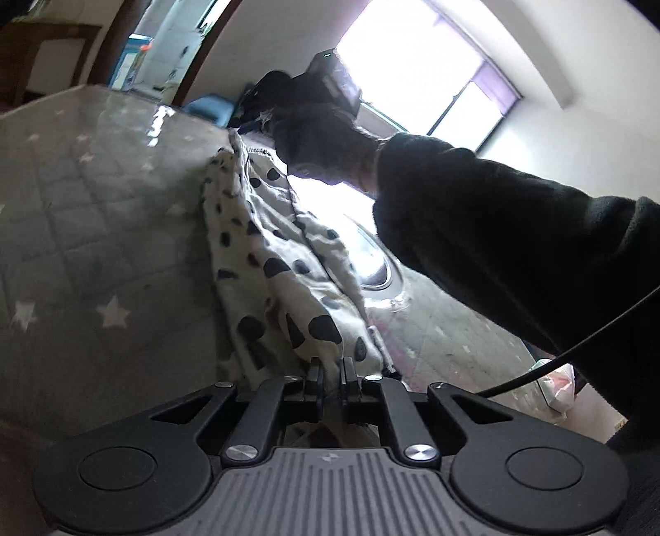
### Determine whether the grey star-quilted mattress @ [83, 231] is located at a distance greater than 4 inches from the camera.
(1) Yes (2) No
1

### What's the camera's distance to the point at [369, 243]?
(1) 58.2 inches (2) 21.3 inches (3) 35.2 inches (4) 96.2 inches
2

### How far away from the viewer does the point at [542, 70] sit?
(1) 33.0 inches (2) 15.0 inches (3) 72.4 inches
3

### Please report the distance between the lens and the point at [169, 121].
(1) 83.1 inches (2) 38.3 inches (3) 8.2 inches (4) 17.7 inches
4

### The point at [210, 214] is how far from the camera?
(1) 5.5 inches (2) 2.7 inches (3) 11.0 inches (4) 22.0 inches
3

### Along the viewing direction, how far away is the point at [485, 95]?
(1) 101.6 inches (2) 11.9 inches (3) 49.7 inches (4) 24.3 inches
1

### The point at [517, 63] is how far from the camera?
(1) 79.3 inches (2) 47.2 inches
1

